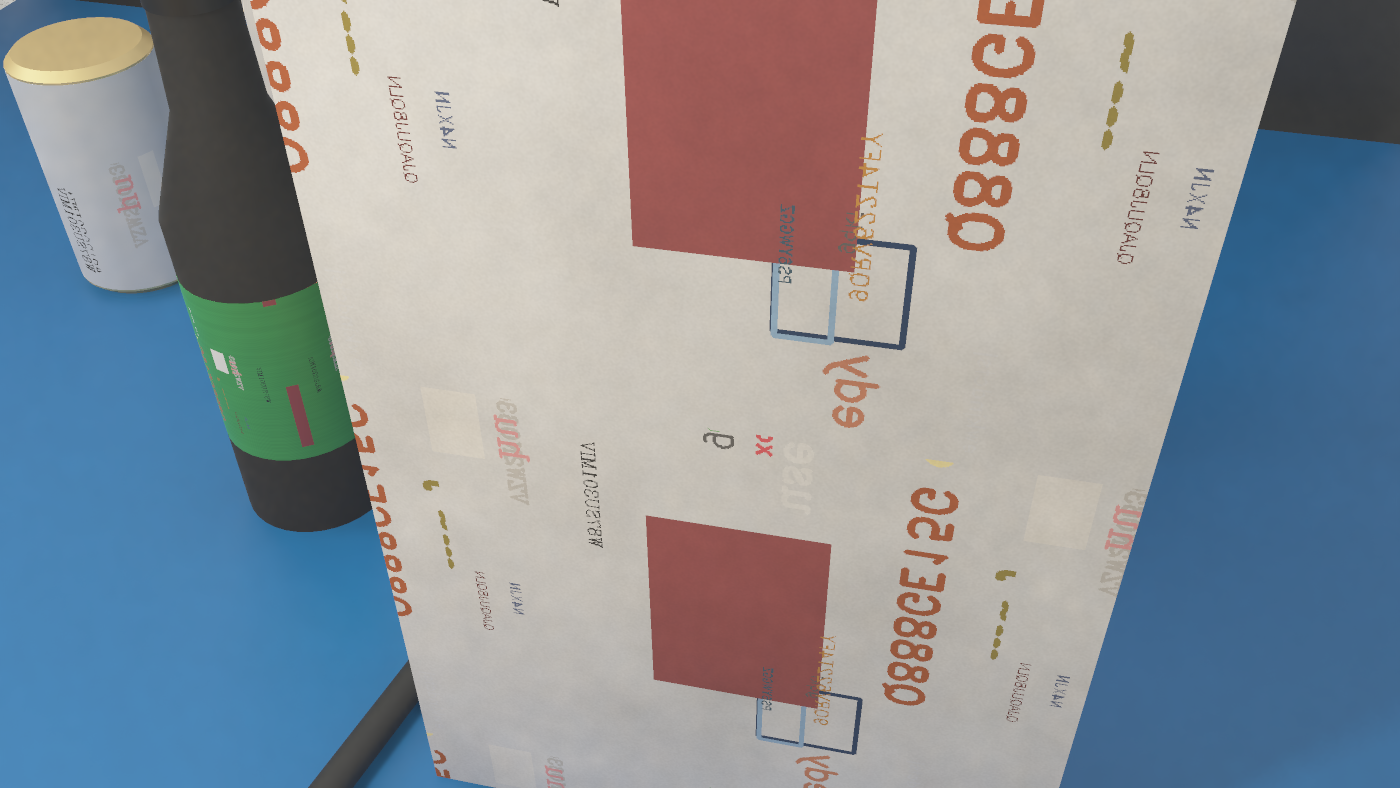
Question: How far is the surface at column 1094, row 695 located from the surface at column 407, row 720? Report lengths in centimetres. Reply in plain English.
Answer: It comes to 24.5 centimeters.

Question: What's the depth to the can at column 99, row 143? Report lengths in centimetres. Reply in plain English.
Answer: Maybe 59.8 centimeters.

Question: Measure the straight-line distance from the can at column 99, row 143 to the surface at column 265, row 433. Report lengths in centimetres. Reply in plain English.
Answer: It's about 20.3 centimeters.

